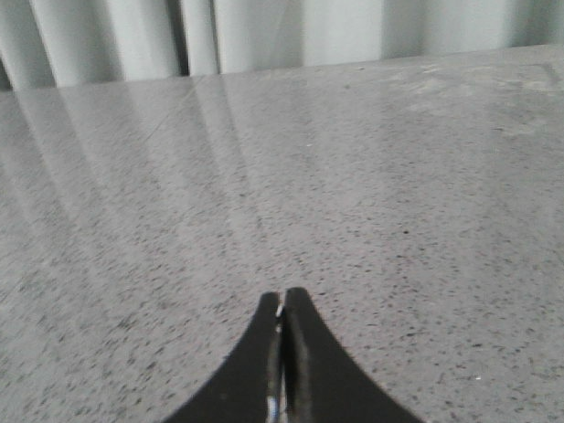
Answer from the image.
**How much distance separates the camera from the surface at (453, 67)? Report lengths in inches. No need to be exact. Digits only.**
22

**If I'm looking through this camera, how far away is the surface at (46, 384)? Report lengths in inches. No need to be exact. Digits only.**
8

**Which of the surface at (95, 49) and the surface at (517, 94) is at the greater distance from the camera?**
surface at (95, 49)

**Find the depth of the surface at (99, 40). Report lengths in inches. No need to be exact. Digits only.**
27

